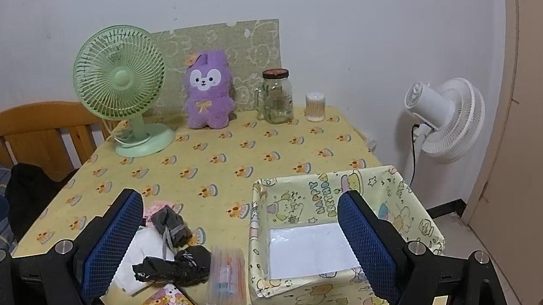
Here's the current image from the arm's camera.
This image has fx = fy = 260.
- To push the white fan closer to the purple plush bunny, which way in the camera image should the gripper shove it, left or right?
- left
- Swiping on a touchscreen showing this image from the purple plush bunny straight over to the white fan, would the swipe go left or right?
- right
